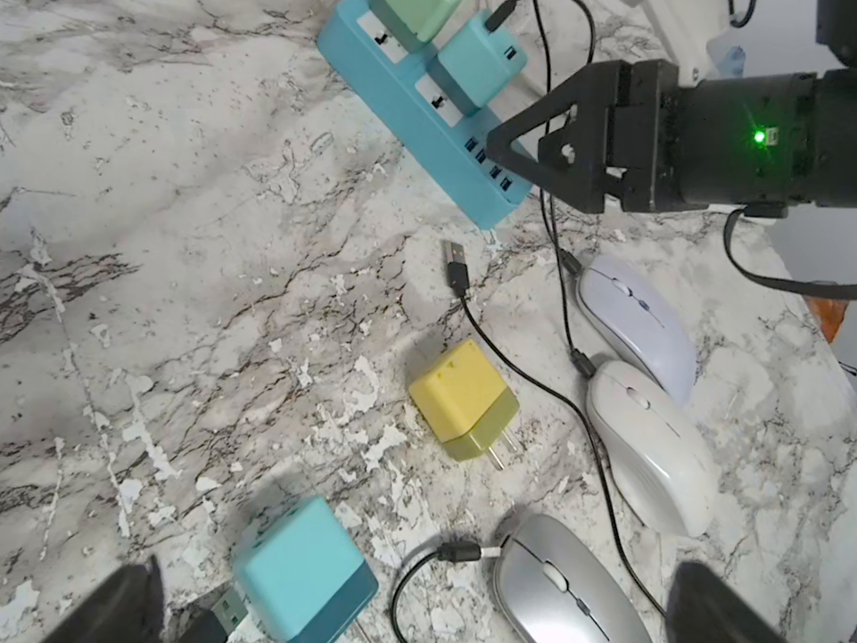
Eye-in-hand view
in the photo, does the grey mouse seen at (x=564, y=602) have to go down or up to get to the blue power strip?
up
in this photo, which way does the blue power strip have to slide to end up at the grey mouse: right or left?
right
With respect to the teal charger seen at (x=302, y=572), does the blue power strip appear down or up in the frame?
up
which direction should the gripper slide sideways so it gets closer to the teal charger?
left
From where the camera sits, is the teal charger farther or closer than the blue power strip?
closer
